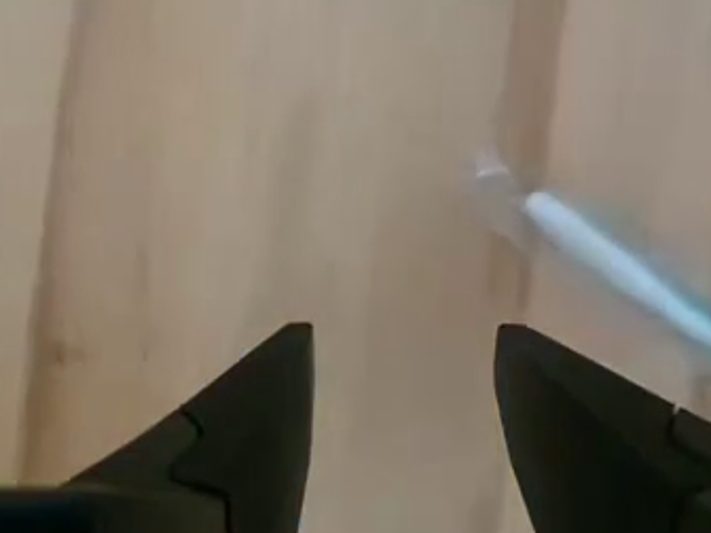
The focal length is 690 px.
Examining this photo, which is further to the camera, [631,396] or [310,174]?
[310,174]

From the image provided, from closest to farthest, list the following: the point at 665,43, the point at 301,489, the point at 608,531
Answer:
the point at 608,531
the point at 301,489
the point at 665,43

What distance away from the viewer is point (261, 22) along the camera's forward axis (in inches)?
7.46

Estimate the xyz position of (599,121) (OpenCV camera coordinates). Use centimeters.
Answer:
(6.6, -3.9, 18.3)

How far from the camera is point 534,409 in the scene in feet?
0.294

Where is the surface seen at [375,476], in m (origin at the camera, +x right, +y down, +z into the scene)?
(0.005, 0.058, 0.190)

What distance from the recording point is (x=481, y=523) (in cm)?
18.8

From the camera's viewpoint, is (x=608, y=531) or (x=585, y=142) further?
(x=585, y=142)

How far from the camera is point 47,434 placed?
19.8 cm

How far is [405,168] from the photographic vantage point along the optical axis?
0.615 feet

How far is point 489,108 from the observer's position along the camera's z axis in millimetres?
185

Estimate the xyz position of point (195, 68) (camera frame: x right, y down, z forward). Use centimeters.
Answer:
(-4.5, -5.6, 19.1)

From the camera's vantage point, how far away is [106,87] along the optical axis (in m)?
0.193

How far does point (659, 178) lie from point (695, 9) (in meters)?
0.046

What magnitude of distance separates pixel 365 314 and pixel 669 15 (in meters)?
0.114

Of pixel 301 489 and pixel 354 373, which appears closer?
pixel 301 489

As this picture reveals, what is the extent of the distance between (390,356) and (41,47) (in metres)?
0.134

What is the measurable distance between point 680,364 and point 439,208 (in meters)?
0.076

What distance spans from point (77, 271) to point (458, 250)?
10.8 centimetres

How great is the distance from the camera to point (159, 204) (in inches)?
7.60

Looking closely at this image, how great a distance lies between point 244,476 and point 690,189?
15.8 centimetres

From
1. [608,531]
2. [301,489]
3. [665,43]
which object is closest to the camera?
[608,531]

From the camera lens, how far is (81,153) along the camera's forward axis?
19.5 cm
